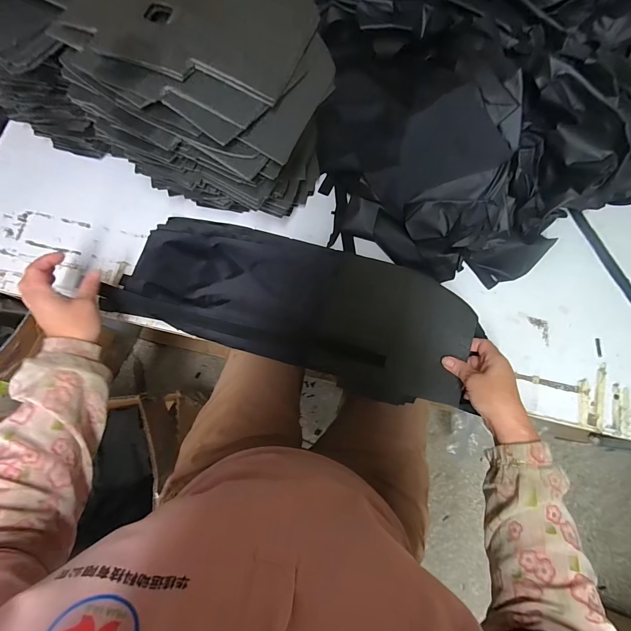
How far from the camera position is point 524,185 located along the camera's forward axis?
1.598ft

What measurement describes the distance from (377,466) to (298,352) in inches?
9.31

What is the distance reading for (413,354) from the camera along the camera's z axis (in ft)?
1.583

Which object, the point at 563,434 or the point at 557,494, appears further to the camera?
the point at 563,434

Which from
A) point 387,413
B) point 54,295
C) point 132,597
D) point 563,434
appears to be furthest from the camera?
point 563,434

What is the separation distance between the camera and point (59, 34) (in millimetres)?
318

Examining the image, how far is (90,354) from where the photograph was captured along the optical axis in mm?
405

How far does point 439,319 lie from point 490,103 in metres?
0.307

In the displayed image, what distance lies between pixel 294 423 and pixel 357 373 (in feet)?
0.594

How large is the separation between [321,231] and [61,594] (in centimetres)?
50.8

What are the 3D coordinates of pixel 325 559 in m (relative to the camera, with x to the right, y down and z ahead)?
(0.007, 0.182, 0.253)

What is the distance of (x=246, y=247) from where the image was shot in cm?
56.7

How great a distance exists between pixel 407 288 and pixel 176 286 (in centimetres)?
36.5

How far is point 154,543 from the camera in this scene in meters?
0.240

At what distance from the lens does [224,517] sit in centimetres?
27.2

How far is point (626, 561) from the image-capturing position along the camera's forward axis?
114.0cm

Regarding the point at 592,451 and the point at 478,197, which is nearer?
the point at 478,197

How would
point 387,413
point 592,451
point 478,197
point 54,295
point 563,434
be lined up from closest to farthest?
1. point 54,295
2. point 478,197
3. point 387,413
4. point 563,434
5. point 592,451

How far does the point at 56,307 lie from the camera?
0.405 meters

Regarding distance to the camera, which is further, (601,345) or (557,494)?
(601,345)

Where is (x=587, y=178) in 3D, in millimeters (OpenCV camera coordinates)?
(368, -186, 457)

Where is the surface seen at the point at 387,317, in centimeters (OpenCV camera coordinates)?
(10.7, 0.4, 50.2)

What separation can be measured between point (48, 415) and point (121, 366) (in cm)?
100.1
